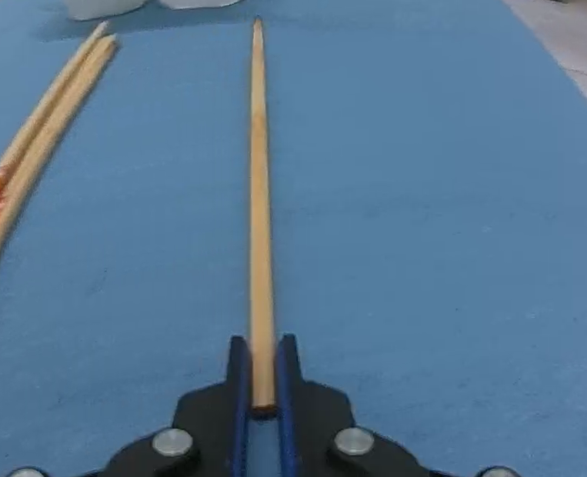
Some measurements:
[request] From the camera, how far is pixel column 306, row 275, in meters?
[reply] 0.152 meters.
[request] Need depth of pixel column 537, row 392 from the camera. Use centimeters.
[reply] 12.2 centimeters.
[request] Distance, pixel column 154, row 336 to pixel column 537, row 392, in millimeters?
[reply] 117 millimeters.
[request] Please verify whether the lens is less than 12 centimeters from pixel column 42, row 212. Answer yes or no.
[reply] No.
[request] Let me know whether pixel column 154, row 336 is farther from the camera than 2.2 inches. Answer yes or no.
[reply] Yes.
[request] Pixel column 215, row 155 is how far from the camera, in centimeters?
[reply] 19.2 centimeters.
